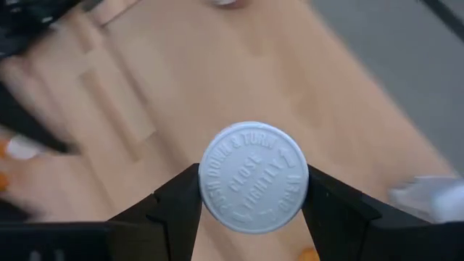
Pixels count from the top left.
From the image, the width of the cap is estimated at 4 centimetres.
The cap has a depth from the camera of 9 centimetres.
